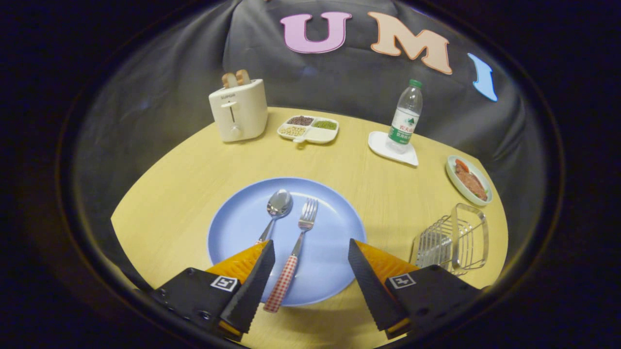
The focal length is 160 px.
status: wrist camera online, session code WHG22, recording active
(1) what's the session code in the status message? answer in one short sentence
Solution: the session code is WHG22.
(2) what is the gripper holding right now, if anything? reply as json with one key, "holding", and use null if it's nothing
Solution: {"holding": null}
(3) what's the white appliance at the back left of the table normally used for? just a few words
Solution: toasting bread
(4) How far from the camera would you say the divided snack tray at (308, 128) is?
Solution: Approximately 16.8 in.
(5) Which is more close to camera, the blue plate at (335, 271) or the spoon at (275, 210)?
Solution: The blue plate.
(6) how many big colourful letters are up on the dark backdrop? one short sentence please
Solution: there are three big letters on the backdrop.
